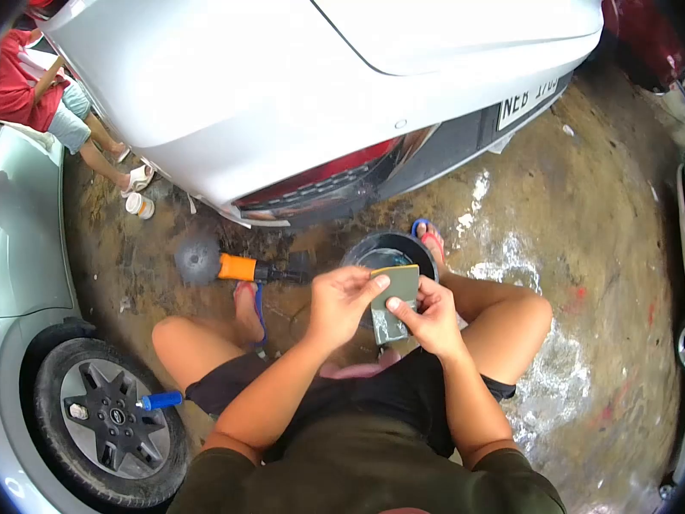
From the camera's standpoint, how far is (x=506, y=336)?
1.280 ft

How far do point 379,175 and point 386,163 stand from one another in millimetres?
30

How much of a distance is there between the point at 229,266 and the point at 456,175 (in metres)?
0.90

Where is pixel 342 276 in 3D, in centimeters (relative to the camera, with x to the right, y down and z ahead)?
(0.0, 2.7, 36.0)

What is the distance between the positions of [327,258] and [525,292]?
2.114 ft

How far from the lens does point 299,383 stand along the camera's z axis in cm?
33.9

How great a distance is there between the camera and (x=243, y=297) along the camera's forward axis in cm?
83.8

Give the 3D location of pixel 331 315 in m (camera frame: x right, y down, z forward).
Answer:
(-0.014, 0.076, 0.340)

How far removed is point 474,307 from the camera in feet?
1.84

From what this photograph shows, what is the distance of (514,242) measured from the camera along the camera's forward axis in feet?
2.81

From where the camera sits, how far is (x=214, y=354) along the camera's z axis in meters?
0.43

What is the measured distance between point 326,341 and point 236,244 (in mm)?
753

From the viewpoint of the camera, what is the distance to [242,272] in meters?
0.83

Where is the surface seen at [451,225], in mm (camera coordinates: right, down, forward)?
(397, -117, 902)

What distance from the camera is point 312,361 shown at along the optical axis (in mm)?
340

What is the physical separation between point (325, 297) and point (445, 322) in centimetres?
17.4

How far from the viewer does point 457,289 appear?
662 millimetres

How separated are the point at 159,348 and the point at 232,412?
214 mm
